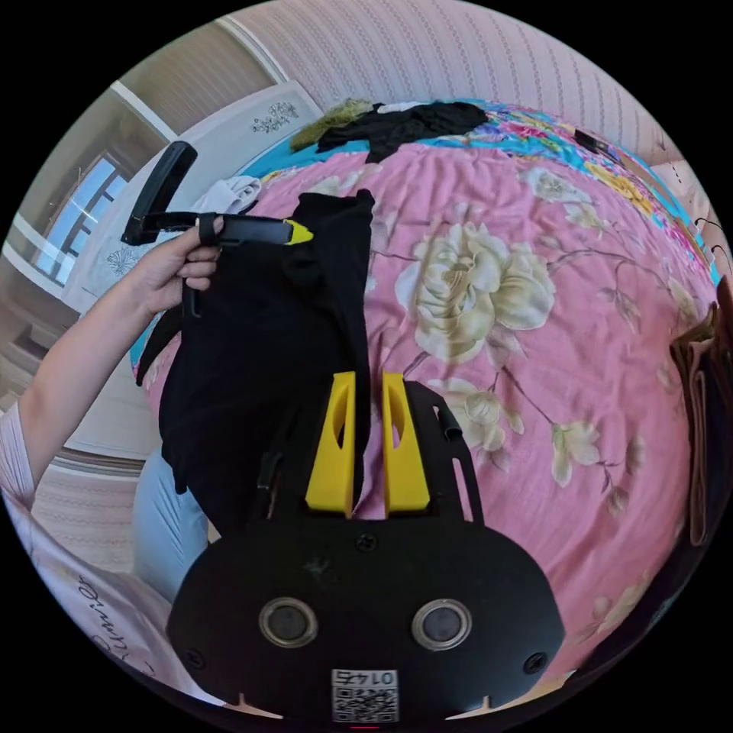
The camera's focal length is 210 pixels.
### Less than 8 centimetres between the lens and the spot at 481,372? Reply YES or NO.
NO

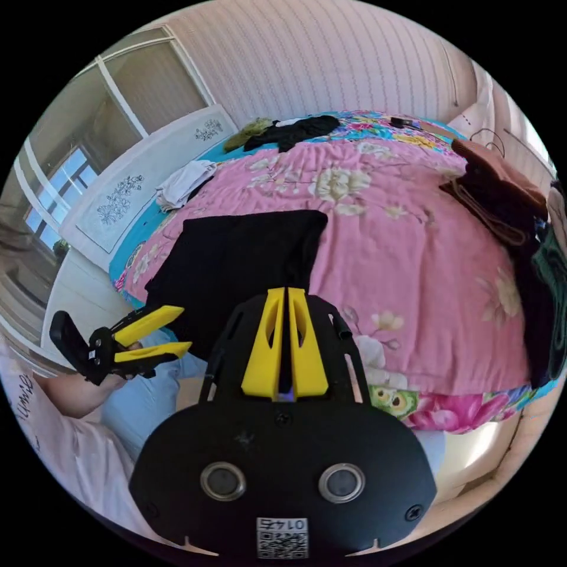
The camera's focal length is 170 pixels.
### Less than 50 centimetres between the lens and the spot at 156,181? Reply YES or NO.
NO

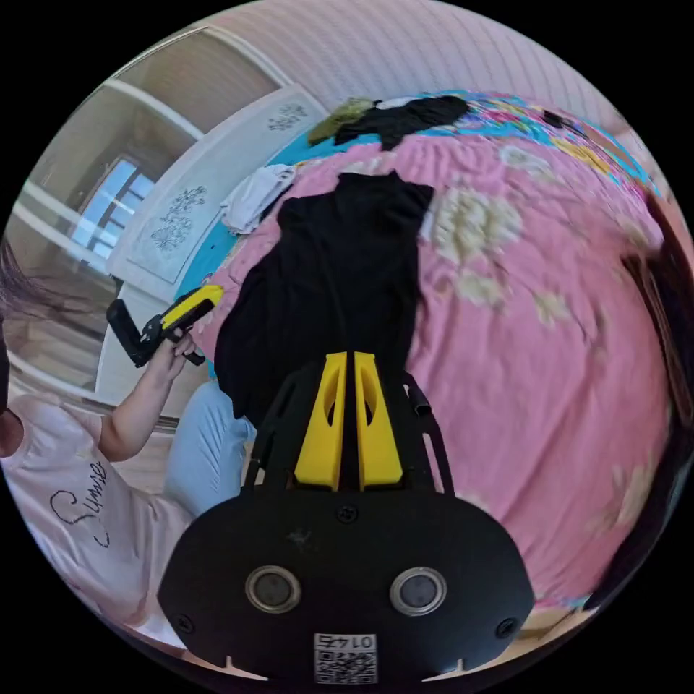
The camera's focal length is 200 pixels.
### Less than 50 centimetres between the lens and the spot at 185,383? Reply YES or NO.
NO

